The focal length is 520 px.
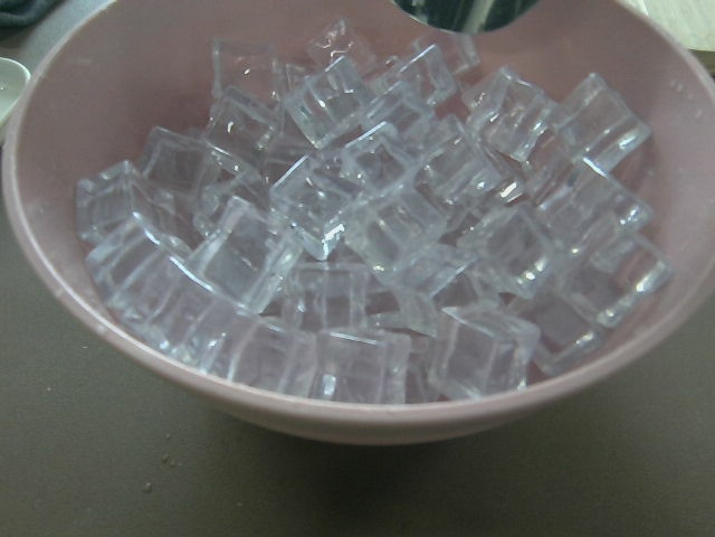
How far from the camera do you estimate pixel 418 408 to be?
0.096 m

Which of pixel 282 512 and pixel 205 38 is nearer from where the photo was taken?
pixel 282 512

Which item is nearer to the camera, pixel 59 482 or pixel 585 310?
pixel 585 310

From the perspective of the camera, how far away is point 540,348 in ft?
0.465

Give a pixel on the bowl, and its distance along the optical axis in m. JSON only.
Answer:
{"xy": [112, 336], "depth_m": 0.101}

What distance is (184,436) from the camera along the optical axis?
186 millimetres

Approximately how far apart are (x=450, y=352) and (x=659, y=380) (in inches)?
4.49

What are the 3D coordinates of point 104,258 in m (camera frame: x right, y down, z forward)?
(-0.069, -0.003, 0.141)

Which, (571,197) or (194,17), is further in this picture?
(194,17)

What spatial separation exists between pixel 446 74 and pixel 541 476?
0.159 metres

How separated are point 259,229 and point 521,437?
119 mm

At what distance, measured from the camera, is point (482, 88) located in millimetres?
210

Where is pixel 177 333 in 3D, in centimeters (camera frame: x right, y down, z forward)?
(-4.6, 1.6, 13.3)

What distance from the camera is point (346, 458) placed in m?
0.182

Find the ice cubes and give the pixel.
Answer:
(368, 225)

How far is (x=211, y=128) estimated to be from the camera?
192 millimetres

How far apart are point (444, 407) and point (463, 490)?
0.318ft

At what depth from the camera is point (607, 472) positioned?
0.181 meters

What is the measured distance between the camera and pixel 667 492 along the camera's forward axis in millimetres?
178
